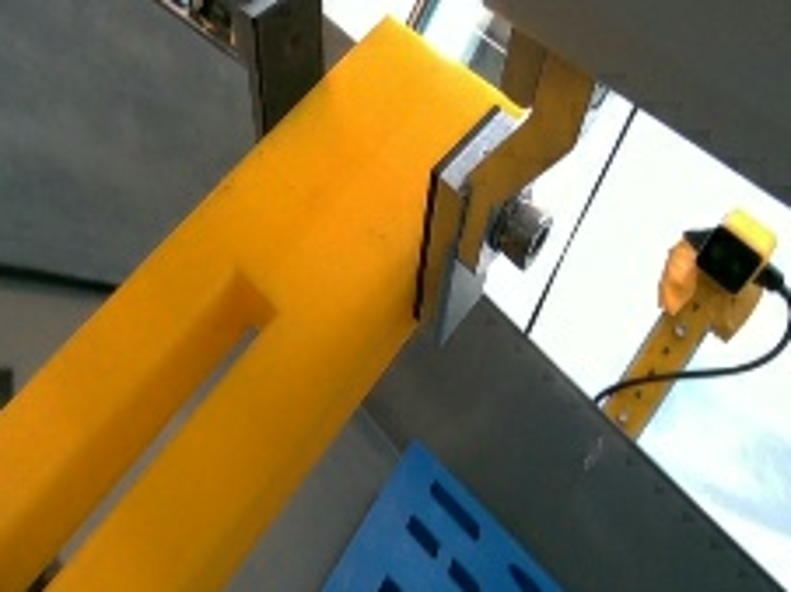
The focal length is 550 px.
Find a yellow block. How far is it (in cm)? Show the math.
Pixel: (313, 243)
Edges: (107, 309), (314, 464)
Span in the image = √((314 − 107)² + (464 − 309)²) = 259 px
Actual span ≈ 5.1 cm
Distance = focal length × actual span ÷ span in the image = 550 × 5.1 ÷ 259 = 10.8 cm
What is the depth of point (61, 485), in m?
0.107
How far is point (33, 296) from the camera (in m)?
0.356
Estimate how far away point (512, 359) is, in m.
0.535
